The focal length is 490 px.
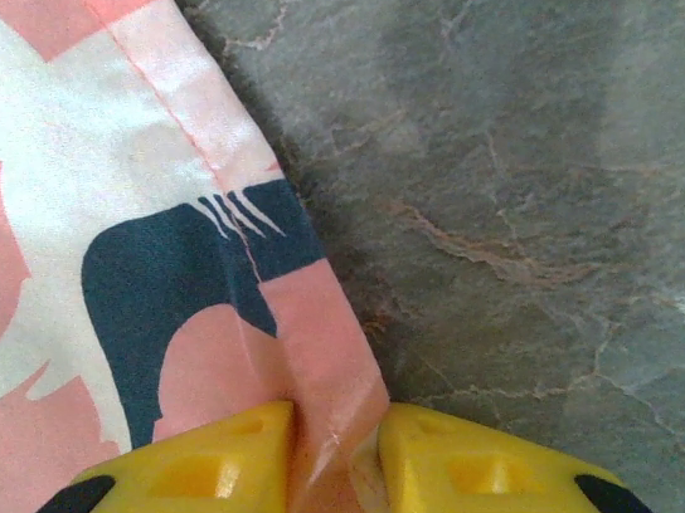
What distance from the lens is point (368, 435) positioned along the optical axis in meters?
0.08

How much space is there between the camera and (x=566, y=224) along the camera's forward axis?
69 mm

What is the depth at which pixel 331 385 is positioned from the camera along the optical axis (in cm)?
7.9

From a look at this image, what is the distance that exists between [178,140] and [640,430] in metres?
0.09

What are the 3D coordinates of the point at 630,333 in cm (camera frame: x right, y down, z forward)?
(4.3, 1.1, 7.3)

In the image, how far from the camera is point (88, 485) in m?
0.06

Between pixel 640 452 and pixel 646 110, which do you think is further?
pixel 640 452

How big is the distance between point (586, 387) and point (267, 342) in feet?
0.17

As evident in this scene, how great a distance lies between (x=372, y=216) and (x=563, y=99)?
1.22 inches

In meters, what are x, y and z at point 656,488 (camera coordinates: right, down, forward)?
(0.052, 0.039, 0.083)

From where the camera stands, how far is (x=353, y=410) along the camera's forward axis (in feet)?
0.26

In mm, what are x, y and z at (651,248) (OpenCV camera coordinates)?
(43, -1, 67)

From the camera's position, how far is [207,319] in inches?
3.36

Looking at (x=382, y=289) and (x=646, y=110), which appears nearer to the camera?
(x=646, y=110)

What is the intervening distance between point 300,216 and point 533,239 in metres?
0.03

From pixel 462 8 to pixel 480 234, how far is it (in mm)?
31

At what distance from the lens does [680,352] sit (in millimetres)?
72

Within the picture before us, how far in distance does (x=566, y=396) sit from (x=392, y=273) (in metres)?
0.04

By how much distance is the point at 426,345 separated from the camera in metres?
0.08

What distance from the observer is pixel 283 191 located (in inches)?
2.91
